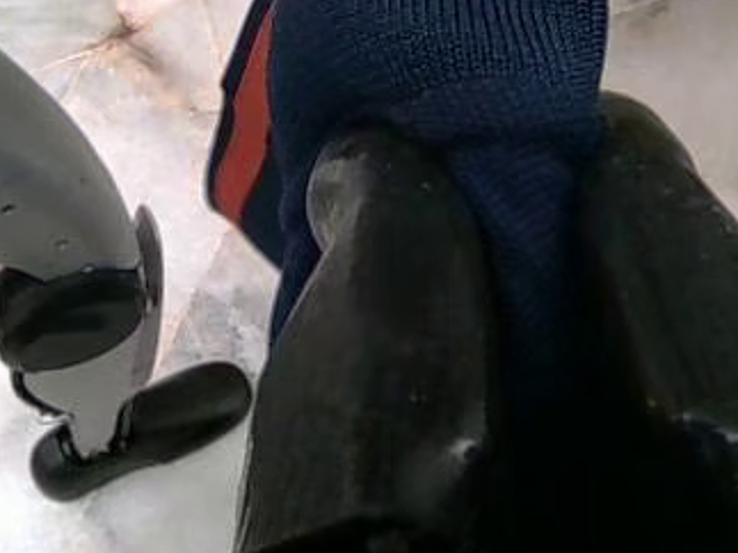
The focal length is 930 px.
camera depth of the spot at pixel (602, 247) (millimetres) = 66
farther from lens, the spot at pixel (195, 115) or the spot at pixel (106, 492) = spot at pixel (195, 115)
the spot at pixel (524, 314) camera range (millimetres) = 65
